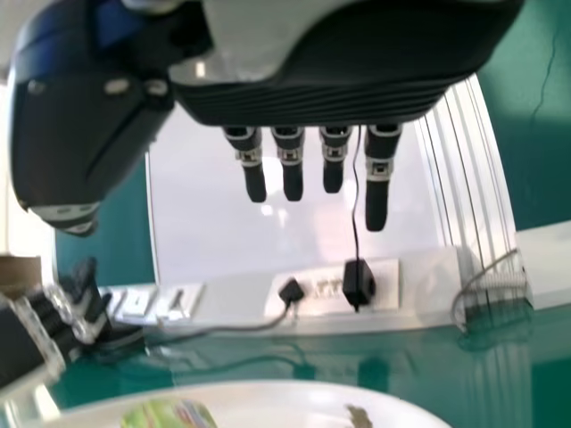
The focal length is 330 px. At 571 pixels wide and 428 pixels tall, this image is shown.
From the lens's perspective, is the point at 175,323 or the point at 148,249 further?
the point at 148,249

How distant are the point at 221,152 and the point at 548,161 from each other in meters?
0.60

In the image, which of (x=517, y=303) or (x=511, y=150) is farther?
(x=511, y=150)

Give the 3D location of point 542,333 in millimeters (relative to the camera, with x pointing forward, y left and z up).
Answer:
(271, -230, -123)

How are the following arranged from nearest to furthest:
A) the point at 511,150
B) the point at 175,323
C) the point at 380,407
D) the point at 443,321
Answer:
the point at 380,407 → the point at 443,321 → the point at 511,150 → the point at 175,323

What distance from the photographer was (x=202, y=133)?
0.71m

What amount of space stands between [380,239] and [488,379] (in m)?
0.32

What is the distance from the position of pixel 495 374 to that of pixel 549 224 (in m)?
0.29

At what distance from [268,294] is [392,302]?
222mm

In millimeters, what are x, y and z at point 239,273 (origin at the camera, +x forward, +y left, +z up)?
(643, 141, -127)

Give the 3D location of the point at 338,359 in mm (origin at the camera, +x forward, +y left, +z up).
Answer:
(345, -31, -166)

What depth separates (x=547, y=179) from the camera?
41.6cm

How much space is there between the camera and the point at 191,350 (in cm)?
46.2

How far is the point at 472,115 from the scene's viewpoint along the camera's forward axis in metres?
0.47

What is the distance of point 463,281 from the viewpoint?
417 mm

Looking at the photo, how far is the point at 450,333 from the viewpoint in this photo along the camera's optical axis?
13.97 inches

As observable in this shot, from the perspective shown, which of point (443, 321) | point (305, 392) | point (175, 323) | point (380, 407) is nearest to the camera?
point (380, 407)

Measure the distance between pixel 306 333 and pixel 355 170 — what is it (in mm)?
275

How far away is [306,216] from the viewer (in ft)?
1.94

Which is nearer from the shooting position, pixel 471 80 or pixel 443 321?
pixel 443 321

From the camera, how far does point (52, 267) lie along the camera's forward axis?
1006 mm

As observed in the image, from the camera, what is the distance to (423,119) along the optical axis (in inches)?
20.05

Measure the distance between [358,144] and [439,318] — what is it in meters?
0.31
